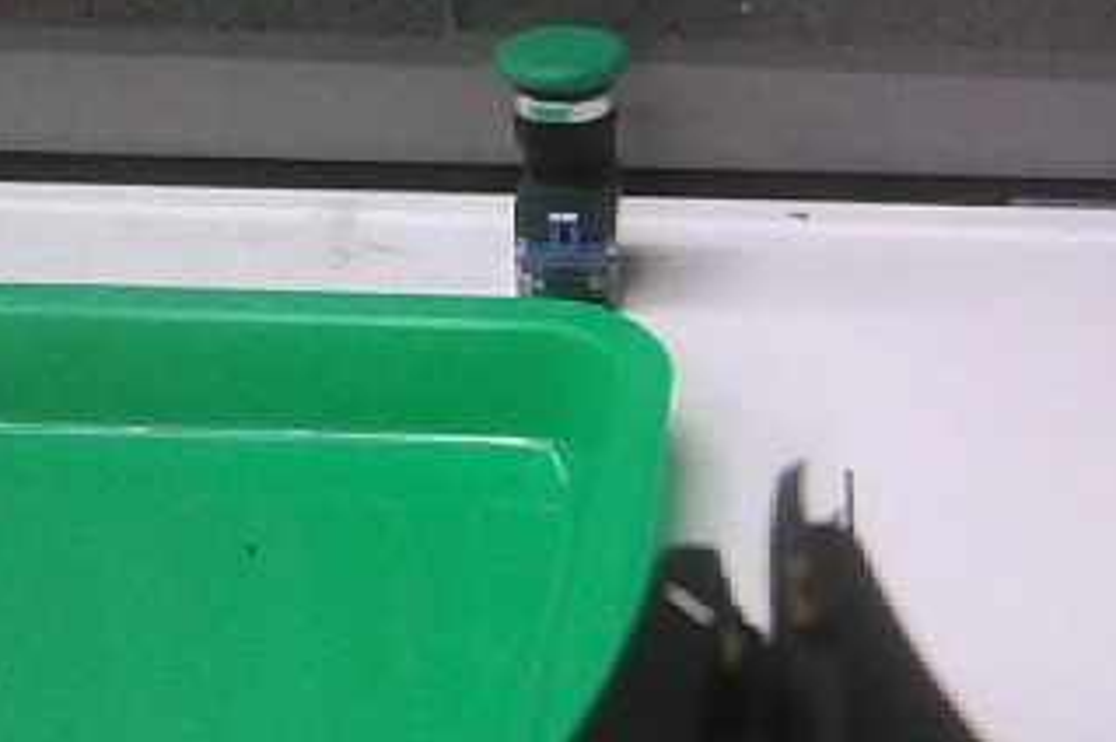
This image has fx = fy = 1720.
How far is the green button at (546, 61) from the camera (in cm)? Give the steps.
Real size: about 3.7 cm
Edge pixels: (495, 61), (627, 61)
Apparent size = 627 - 495 = 132 px
Depth = focal length * real size / apparent size = 1720 * 3.7 / 132 = 48.2 cm
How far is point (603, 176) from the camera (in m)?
0.487
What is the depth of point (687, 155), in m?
0.569
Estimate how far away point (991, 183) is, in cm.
57.2
